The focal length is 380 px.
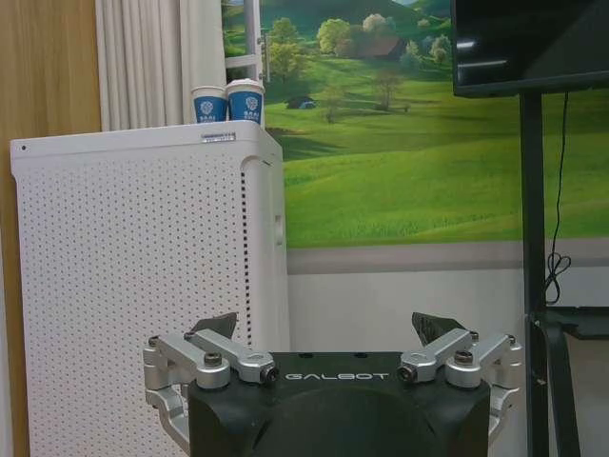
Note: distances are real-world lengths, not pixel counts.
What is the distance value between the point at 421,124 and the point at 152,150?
0.777 meters

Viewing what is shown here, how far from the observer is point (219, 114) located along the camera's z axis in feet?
2.864

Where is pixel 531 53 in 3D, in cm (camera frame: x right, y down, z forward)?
(52.2, -41.8, 85.7)

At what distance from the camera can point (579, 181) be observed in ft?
3.505

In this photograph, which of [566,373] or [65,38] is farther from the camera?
[65,38]

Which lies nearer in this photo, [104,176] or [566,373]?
[104,176]

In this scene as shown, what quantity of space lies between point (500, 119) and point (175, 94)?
0.964 m

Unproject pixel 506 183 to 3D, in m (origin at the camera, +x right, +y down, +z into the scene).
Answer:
(0.594, -0.152, 1.099)

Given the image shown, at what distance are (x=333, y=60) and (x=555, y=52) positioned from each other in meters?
0.594

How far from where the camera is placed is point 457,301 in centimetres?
113.5

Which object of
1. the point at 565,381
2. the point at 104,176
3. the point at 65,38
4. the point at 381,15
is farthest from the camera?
the point at 381,15

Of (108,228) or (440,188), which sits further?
(440,188)

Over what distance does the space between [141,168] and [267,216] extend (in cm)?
27.6

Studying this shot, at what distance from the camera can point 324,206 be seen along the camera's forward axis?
3.897ft

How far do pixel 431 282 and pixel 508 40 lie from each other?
26.25 inches

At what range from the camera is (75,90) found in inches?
40.98

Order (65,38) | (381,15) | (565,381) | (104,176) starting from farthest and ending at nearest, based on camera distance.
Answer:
(381,15) → (65,38) → (565,381) → (104,176)

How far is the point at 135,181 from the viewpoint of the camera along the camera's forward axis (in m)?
0.764

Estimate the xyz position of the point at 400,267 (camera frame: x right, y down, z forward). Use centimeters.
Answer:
(29.2, 10.0, 115.8)

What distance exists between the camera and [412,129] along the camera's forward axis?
1137mm

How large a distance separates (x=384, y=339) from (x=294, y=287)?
0.328 m

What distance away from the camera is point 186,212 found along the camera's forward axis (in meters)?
0.750

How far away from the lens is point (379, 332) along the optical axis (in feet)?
3.862
